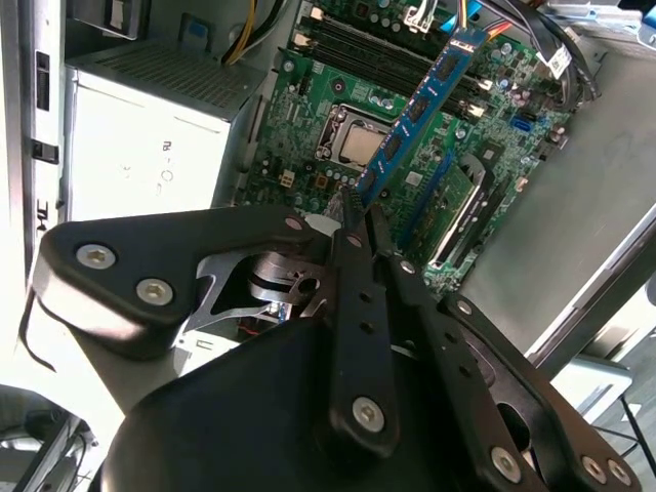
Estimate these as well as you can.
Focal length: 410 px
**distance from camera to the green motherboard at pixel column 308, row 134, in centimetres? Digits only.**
35.4

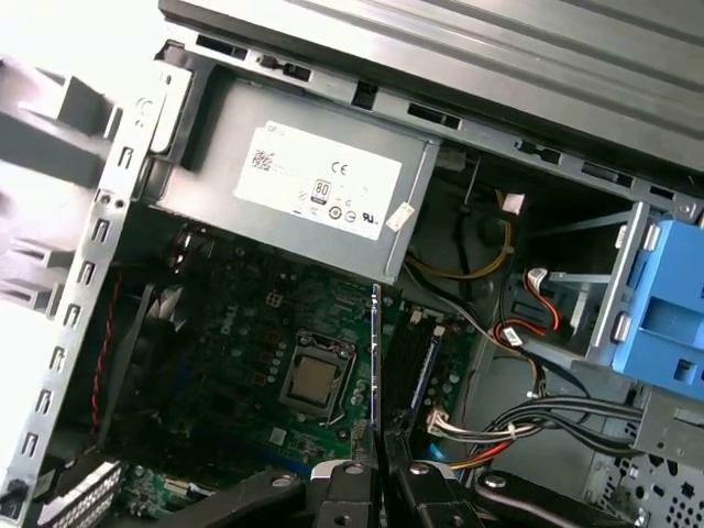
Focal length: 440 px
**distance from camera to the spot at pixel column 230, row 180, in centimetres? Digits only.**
22.6

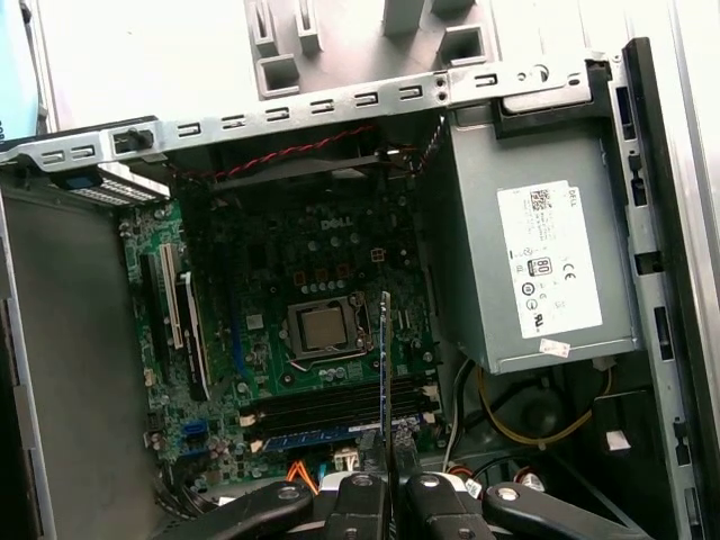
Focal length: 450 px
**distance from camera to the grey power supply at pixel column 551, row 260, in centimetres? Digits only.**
23.0

